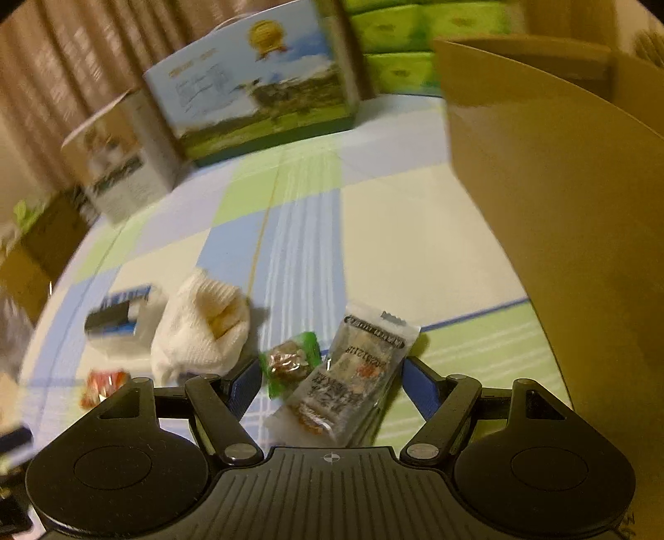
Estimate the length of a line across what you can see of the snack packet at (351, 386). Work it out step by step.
Real span ≈ 3.1 cm
Edges: (321, 364), (375, 403)
Span in pixels = √((375 - 321)² + (403 - 364)²) = 67 px
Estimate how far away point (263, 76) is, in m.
0.333
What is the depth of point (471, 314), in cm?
17.2
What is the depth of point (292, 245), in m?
0.257
